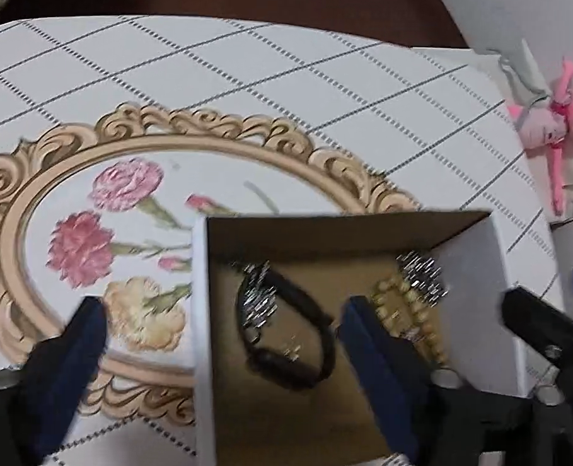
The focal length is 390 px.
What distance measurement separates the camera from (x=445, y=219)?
21.8cm

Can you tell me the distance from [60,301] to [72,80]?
0.562ft

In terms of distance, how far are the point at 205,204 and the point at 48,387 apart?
0.187 meters

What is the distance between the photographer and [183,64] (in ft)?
0.915

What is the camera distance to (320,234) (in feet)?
0.677

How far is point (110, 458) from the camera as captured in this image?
180 millimetres

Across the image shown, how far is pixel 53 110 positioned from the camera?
0.779 feet

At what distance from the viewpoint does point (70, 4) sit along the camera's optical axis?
0.808 m

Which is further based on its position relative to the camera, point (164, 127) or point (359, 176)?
point (359, 176)

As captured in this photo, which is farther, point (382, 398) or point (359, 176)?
point (359, 176)

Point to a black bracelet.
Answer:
(285, 336)

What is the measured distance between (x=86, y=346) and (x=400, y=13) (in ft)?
4.471

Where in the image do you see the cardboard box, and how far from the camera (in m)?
(203, 336), 0.152 m

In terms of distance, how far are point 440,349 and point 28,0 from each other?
123.6 centimetres

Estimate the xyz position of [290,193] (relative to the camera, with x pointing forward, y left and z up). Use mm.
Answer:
(265, -3, 27)

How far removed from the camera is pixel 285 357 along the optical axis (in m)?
0.195

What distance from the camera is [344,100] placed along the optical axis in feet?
1.007

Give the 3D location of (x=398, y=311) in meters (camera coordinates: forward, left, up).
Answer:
(0.252, -0.076, -0.054)

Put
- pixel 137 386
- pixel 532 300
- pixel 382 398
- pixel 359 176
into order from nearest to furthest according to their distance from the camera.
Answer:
pixel 382 398, pixel 532 300, pixel 137 386, pixel 359 176

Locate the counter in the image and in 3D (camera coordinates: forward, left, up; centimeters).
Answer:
[155,71], at (27.0, 10.0, 12.6)
